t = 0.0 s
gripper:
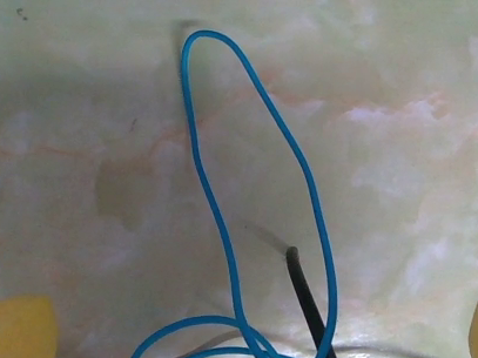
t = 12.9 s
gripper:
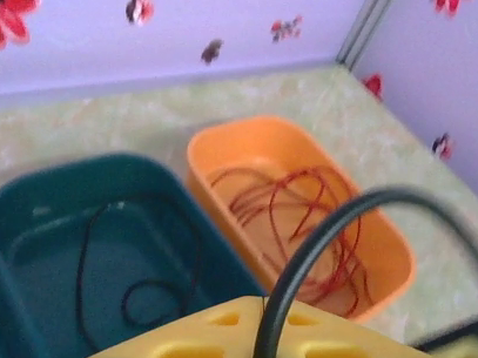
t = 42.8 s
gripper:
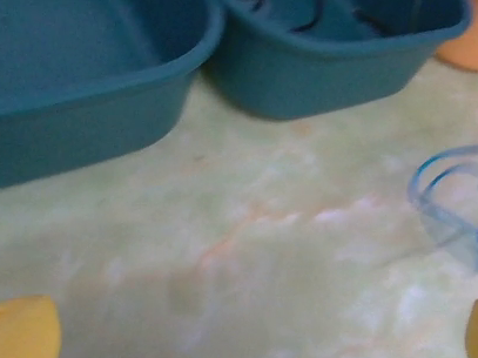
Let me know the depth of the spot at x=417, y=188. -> 26 cm.
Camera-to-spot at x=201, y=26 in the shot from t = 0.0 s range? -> 14 cm.
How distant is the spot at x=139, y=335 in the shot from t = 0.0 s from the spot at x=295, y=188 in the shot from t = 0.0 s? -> 6 cm.
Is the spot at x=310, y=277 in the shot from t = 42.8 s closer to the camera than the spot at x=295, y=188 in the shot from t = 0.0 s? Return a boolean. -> False
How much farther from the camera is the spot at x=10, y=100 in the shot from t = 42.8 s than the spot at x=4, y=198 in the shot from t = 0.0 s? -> 3 cm.
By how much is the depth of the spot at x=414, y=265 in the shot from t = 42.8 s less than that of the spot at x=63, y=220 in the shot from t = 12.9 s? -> 20 cm.
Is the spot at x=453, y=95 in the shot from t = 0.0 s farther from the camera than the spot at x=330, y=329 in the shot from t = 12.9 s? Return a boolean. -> True
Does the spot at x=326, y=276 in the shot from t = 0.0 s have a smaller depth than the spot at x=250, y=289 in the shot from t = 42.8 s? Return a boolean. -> True
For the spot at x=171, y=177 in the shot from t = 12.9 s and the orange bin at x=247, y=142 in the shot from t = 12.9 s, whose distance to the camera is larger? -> The orange bin at x=247, y=142 in the shot from t = 12.9 s.
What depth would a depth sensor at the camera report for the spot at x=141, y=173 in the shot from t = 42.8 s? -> 22 cm.
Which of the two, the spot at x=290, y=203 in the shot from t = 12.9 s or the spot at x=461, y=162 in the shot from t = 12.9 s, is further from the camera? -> The spot at x=461, y=162 in the shot from t = 12.9 s.
